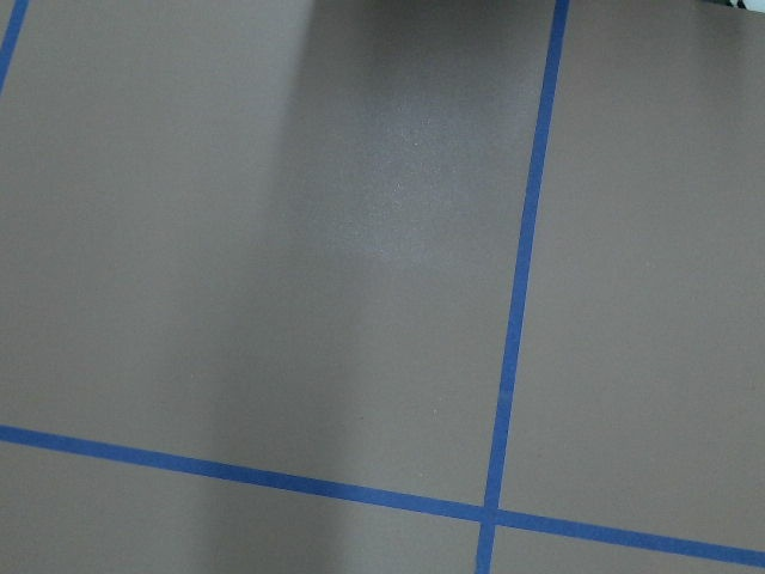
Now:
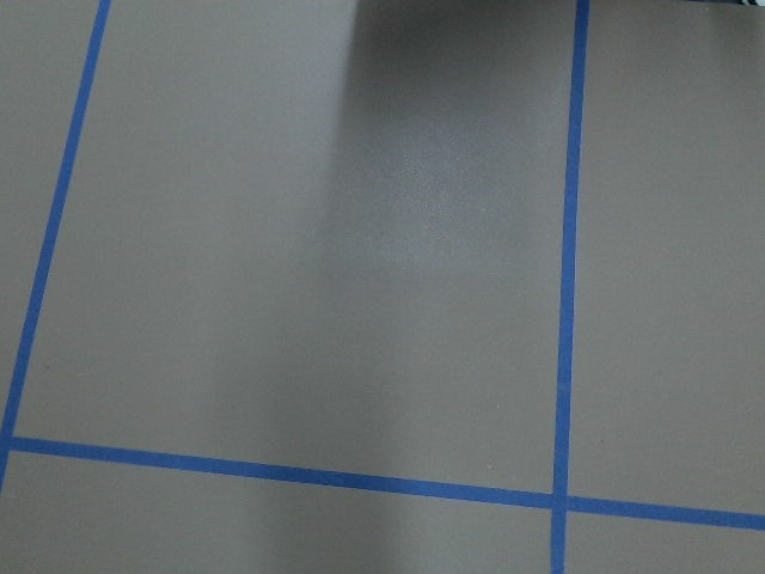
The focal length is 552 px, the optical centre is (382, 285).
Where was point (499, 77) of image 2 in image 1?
[468, 59]
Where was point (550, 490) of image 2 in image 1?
[481, 503]
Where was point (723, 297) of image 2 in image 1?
[679, 313]
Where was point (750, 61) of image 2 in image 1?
[731, 68]
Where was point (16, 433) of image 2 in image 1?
out of view
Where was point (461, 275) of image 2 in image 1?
[410, 269]
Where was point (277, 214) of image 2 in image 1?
[217, 187]
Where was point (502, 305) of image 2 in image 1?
[449, 305]
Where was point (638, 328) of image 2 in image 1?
[589, 339]
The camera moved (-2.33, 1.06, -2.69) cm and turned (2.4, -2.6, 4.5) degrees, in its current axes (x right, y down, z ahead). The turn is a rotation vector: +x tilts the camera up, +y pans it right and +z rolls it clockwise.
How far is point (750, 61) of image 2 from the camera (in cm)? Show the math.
Match in image 1: (731, 68)
Lens distortion: small
Without the rotation = (731, 68) rotated by (-2.4, 2.6, -4.5) degrees = (743, 60)
Shift in x = 743 - 750 = -7 px, too small to triangulate
Estimated depth ≈ 44.0 cm
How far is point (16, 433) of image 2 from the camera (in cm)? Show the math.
Match in image 1: out of view, so can't triangulate
Estimated depth ≈ 40.3 cm
